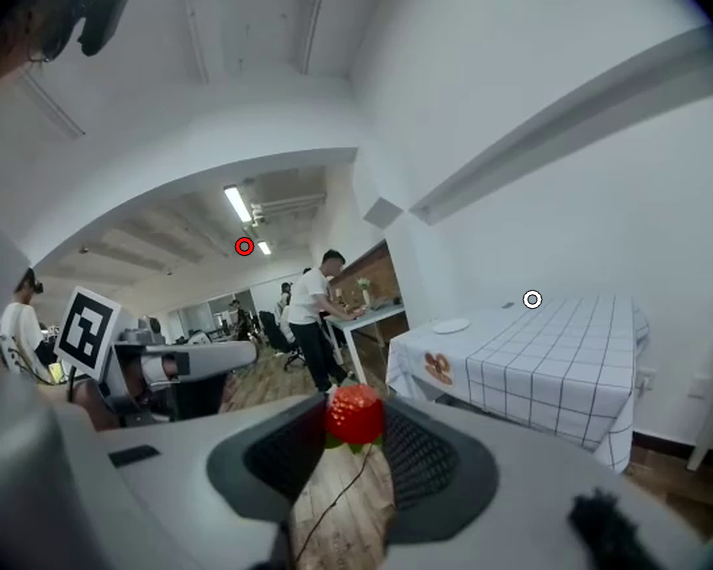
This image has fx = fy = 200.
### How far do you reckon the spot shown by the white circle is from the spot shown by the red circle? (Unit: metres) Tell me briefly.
Around 6.620 m, point to point.

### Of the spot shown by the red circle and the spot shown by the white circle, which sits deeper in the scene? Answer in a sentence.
That would be the spot shown by the red circle.

